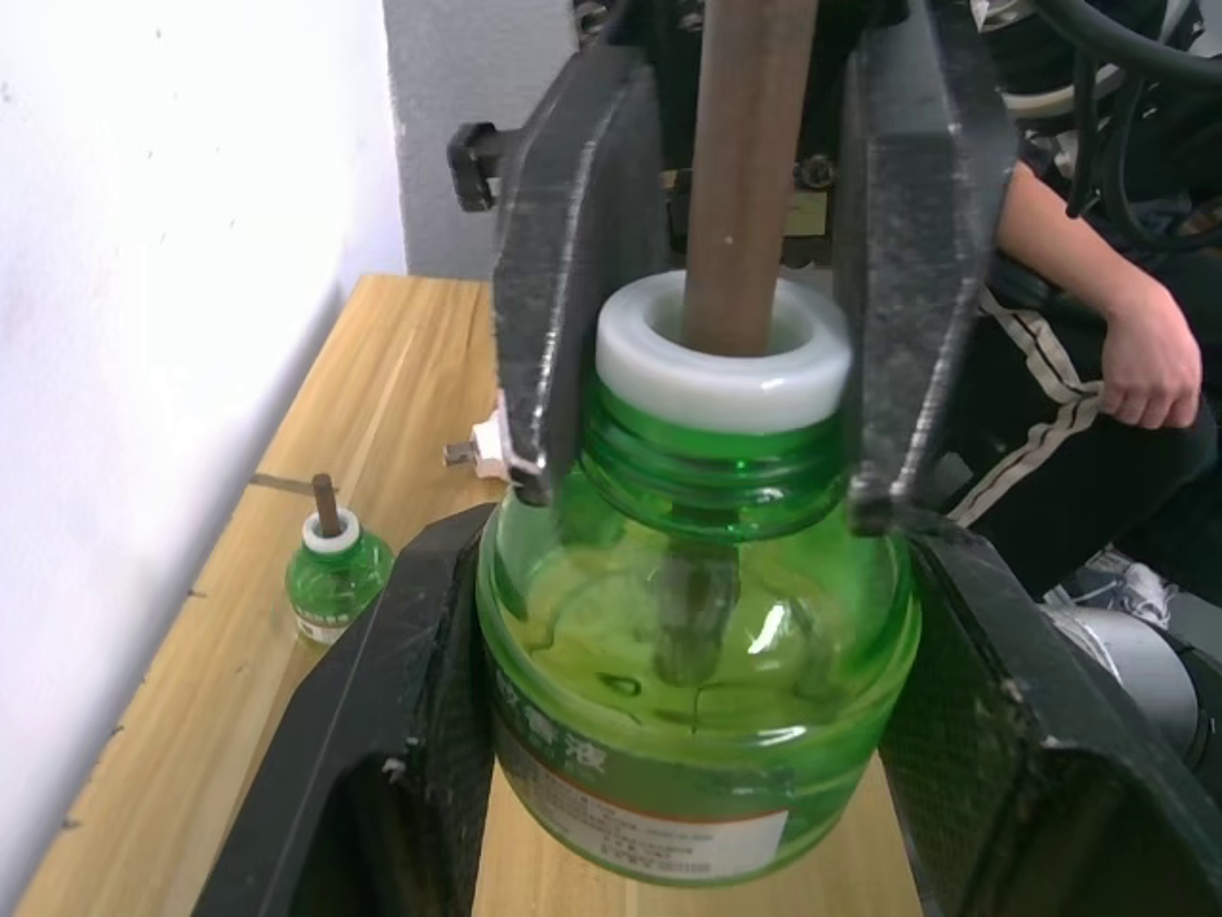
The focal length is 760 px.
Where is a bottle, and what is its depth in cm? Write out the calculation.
Pixel: (701, 648)
Edge pixels: (652, 278), (735, 881)
Span in the image = sqrt((735 - 652)^2 + (881 - 278)^2) = 609 px
Actual span ≈ 5.7 cm
Depth = focal length * actual span / span in the image = 760 * 5.7 / 609 = 7.1 cm
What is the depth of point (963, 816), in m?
0.065
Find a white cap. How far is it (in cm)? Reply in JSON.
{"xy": [787, 390], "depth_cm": 5.8}
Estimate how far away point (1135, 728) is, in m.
0.058
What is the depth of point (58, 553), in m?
0.240
